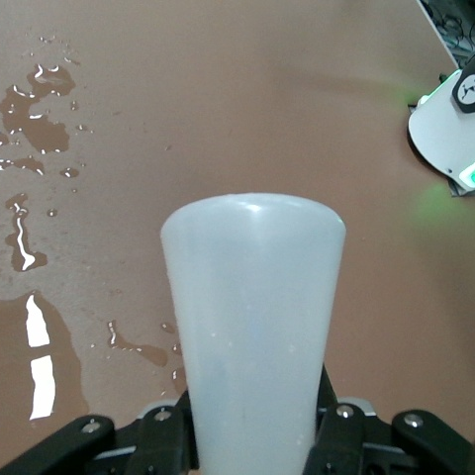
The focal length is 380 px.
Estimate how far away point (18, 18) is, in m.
0.439
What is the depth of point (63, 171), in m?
0.377
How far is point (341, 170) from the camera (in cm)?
52.4
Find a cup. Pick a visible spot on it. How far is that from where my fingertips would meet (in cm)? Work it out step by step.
Where the fingertips would meet: at (263, 378), depth ≈ 16.4 cm
Cup: at (253, 257), depth ≈ 12.0 cm
Ahead = object depth - fingertip depth = 12.0 - 16.4 = -4.4 cm
Right of the fingertips ≈ 0.0 cm
Down from the fingertips ≈ -5.4 cm
Straight-line distance = sqrt(ahead^2 + right^2 + down^2) = sqrt((-4.4)^2 + 0.0^2 + (-5.4)^2) = 7.0 cm
